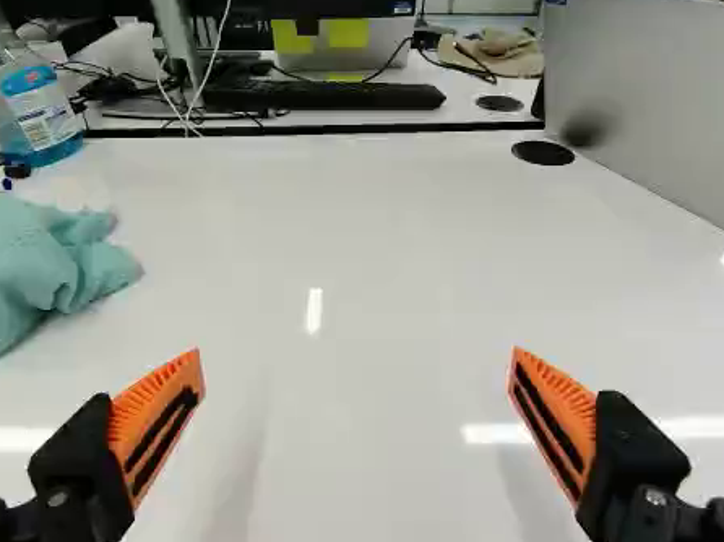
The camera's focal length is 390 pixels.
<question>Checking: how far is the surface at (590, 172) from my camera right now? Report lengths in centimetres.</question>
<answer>54.0 centimetres</answer>
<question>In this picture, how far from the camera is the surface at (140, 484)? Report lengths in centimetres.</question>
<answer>12.8 centimetres</answer>
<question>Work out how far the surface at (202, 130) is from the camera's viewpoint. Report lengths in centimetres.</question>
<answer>64.3 centimetres</answer>
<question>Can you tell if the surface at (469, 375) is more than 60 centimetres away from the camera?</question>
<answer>No</answer>
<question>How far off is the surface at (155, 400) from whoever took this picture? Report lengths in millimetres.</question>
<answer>137 millimetres</answer>
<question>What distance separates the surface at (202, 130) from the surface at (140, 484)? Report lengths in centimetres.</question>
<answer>63.1 centimetres</answer>
